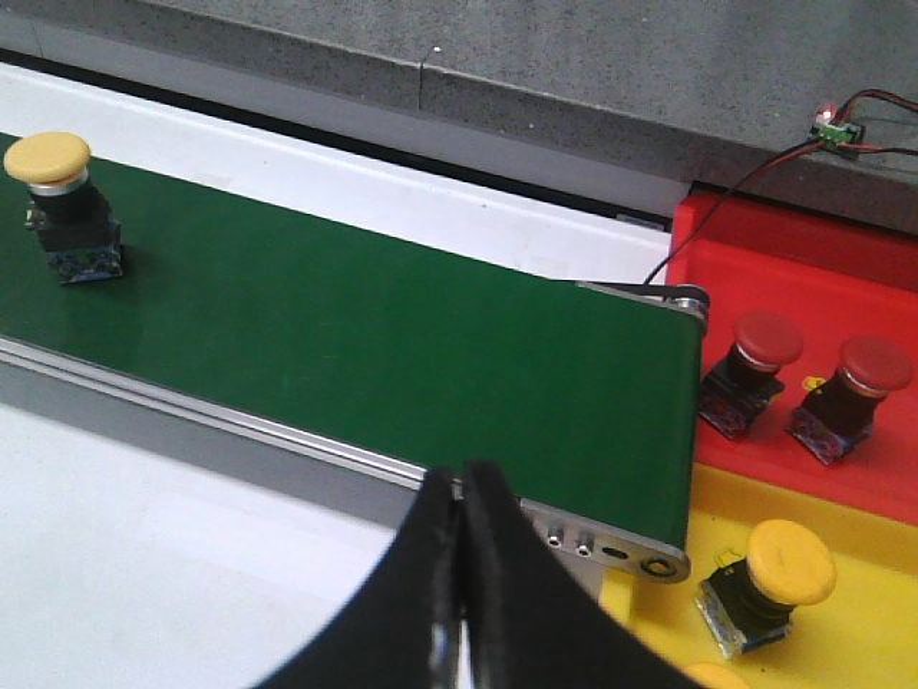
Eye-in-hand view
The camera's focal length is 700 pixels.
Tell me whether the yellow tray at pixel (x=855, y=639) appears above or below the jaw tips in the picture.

In the picture, the yellow tray at pixel (x=855, y=639) is below the jaw tips.

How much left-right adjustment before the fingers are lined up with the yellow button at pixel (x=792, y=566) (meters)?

0.139 meters right or so.

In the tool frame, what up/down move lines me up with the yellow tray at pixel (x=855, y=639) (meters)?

Go 0.201 meters down.

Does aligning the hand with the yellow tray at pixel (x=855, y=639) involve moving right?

Yep.

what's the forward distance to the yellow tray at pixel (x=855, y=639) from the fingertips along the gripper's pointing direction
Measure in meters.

0.183 meters or so.

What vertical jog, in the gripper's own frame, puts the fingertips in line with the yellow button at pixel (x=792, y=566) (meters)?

Shift 0.130 meters down.

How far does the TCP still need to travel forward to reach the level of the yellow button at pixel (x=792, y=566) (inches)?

5.9 inches in the pointing direction.

